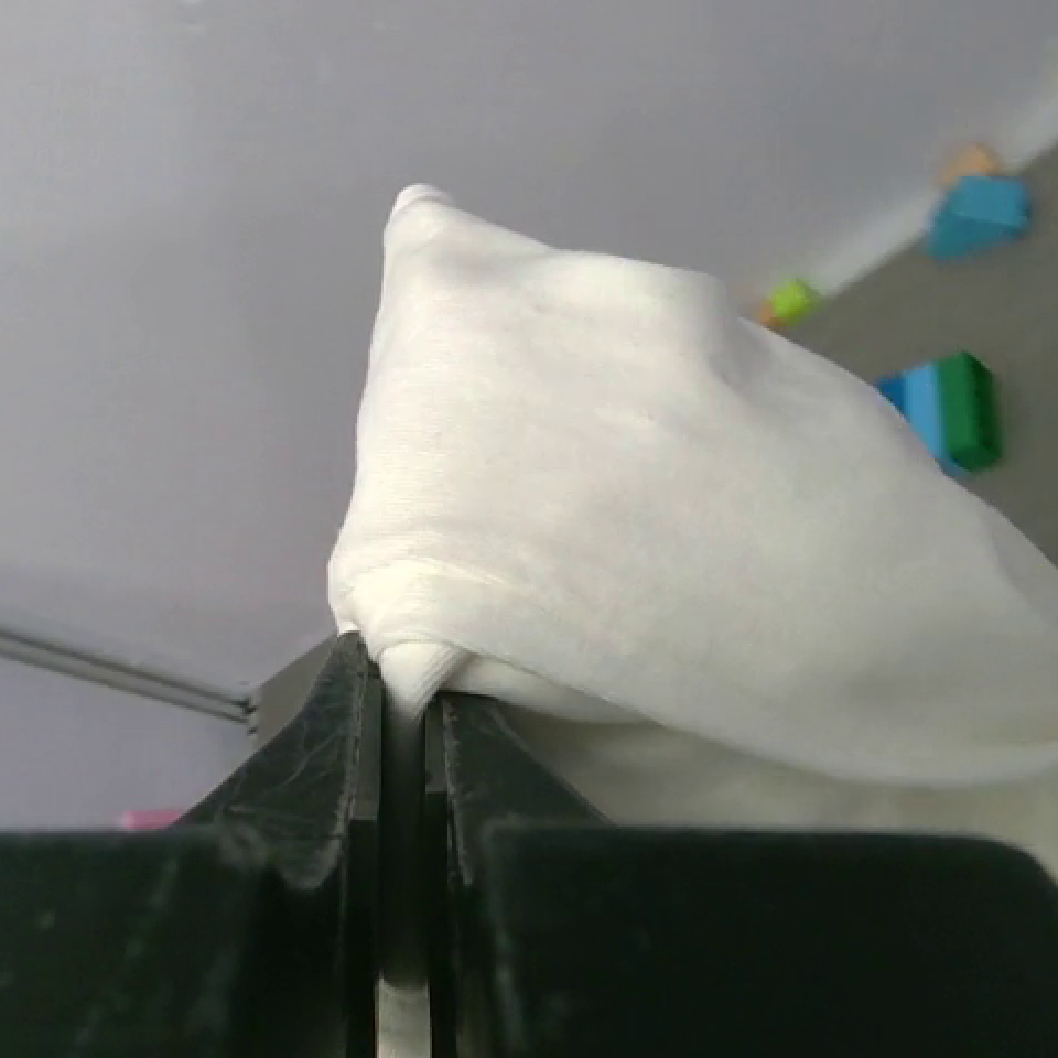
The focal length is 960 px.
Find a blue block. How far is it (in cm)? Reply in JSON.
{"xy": [979, 219], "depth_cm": 60.0}
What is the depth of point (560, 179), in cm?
65.7
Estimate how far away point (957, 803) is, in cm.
15.4
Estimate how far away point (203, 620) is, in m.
1.126
